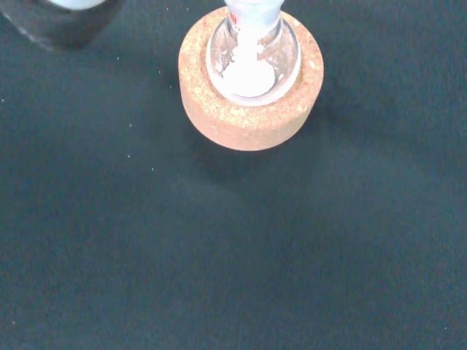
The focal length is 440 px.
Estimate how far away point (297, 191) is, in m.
0.248
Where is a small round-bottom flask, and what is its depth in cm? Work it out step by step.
Location: (253, 47)
Endpoints: (206, 53), (300, 53)
Apparent size = 300 - 206 = 94 px
Actual size ≈ 4.9 cm
Distance from the camera = focal length * actual size / apparent size = 440 * 4.9 / 94 = 22.9 cm
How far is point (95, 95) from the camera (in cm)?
26.0
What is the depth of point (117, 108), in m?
0.258
